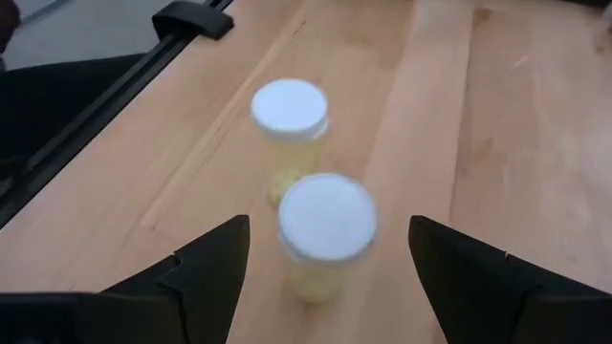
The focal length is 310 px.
To be level with the small bottle at (x=290, y=101), the gripper must still advance 1.7cm.
To bring the jaws onto the small bottle at (x=290, y=101) vertically in the wrist view, the gripper should travel 4.1cm up.
Centering the tool tip on the small bottle at (x=290, y=101) calls for a sideways translation of 1.6cm to the left.
